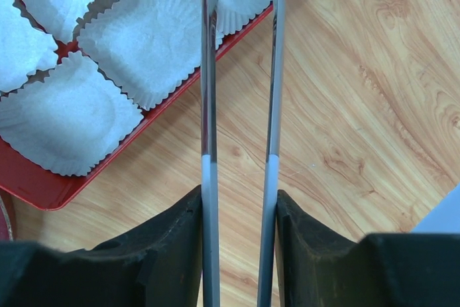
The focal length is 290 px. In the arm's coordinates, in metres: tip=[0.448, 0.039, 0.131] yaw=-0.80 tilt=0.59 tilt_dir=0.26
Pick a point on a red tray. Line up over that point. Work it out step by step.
Red tray: at (44, 189)
Where the gripper would land: (207, 134)
Offset right in the image ~ -0.116 m
Offset up in the image ~ -0.014 m
Image right, in the arm's axes = (cos(yaw), sin(yaw)) = (cos(-0.80), sin(-0.80)) = (0.697, -0.717)
Image up, in the arm's axes = (-sin(yaw), cos(yaw)) = (0.717, 0.697)
Move = offset right * image right + offset up * image up = -0.116 * (0.697, -0.717) + (-0.014) * (0.717, 0.697) = (-0.091, 0.073) m
New position = tip + move = (0.448, 0.039) + (-0.091, 0.073) = (0.357, 0.112) m
Length of the move = sqrt((-0.091)**2 + 0.073**2) = 0.117 m
Lined up to begin with (within 0.02 m)? 0.117 >= 0.02, so no
